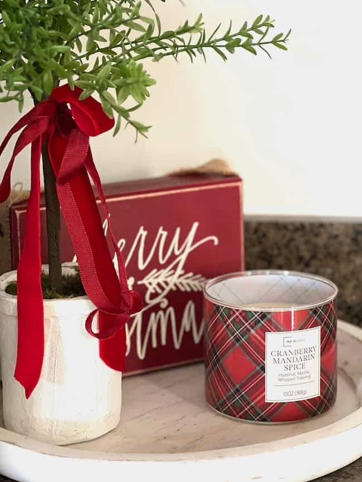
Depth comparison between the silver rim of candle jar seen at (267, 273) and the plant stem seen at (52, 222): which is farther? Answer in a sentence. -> The farther one is the silver rim of candle jar.
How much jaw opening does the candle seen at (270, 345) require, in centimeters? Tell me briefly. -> Best guess: 10 centimeters.
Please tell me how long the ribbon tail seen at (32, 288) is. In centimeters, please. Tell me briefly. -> 18 centimeters or so.
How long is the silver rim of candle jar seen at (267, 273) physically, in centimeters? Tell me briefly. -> close to 11 centimeters
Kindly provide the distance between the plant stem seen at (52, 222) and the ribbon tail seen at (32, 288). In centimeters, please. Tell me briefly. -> Best guess: 6 centimeters.
